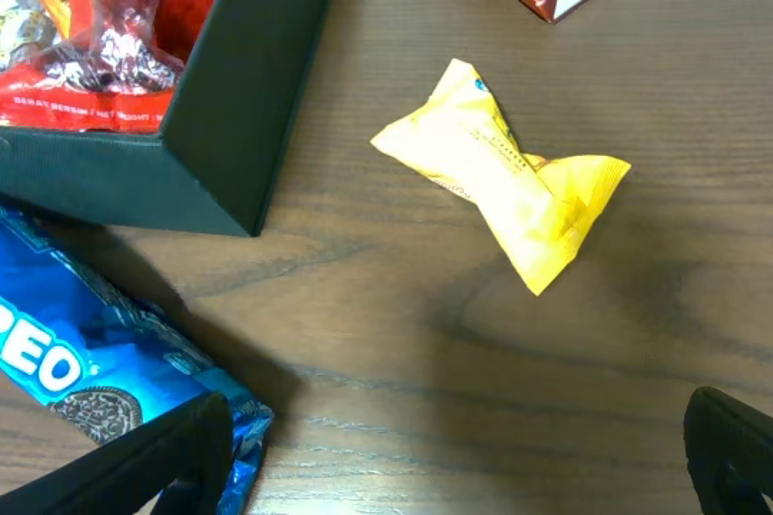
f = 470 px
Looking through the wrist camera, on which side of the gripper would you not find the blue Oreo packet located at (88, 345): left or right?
Right.
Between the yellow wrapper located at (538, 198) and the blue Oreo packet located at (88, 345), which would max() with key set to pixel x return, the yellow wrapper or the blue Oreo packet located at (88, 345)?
The yellow wrapper.
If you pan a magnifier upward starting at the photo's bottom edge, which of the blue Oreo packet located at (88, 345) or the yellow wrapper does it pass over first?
The blue Oreo packet.
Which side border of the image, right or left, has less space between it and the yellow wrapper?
Right.
